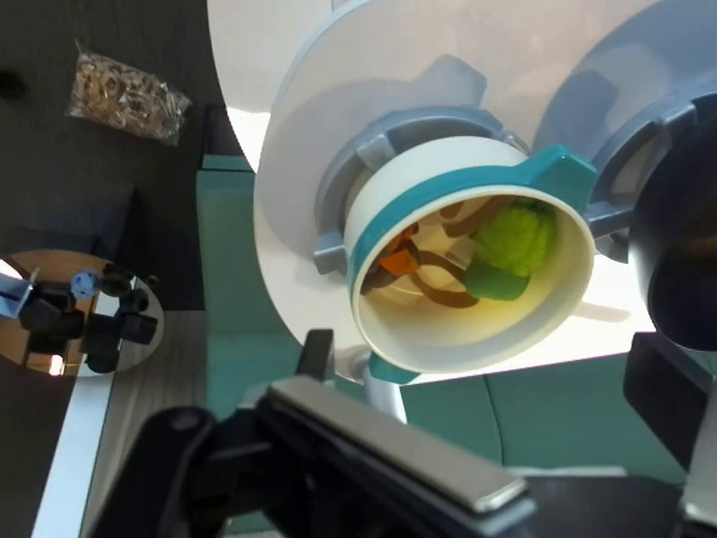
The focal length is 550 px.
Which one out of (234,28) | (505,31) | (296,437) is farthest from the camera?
(234,28)

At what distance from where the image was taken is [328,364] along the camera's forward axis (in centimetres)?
13.2

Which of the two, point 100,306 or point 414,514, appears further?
point 100,306

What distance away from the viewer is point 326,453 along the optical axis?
0.093 m

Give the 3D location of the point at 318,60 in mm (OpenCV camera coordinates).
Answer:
(-19, -102, 270)

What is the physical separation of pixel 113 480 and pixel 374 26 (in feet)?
5.150

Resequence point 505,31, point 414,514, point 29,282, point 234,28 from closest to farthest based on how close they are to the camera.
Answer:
point 414,514 < point 505,31 < point 234,28 < point 29,282

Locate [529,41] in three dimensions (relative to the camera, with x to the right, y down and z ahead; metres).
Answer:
(0.088, -0.117, 0.280)

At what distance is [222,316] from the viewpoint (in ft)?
4.851

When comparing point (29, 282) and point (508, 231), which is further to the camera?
point (29, 282)

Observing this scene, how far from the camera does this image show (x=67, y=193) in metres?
1.648

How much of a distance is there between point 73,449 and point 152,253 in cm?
62.5

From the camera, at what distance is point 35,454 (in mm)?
2437

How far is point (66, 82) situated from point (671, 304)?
1.556 meters

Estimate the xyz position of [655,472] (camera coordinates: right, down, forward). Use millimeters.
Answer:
(807, 553, 1456)

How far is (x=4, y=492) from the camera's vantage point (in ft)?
8.511

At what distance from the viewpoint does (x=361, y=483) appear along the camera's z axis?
0.089m

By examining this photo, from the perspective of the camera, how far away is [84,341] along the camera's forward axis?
4.931ft

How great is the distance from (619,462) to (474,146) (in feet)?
4.862

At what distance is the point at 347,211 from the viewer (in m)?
0.313

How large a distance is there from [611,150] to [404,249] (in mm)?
146

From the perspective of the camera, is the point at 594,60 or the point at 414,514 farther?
the point at 594,60

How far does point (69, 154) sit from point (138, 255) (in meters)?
0.366
